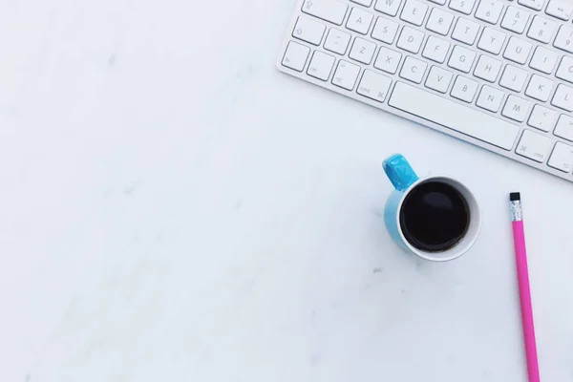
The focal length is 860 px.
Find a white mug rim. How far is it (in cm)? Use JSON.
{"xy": [437, 254], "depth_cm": 56.9}
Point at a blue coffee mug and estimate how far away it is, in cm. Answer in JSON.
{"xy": [405, 188], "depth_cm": 57.4}
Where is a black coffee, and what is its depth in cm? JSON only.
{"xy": [435, 217], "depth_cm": 58.1}
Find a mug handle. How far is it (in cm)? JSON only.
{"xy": [399, 172], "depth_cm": 57.5}
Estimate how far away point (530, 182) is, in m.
0.622
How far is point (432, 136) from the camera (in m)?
0.624
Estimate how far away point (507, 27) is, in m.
0.609
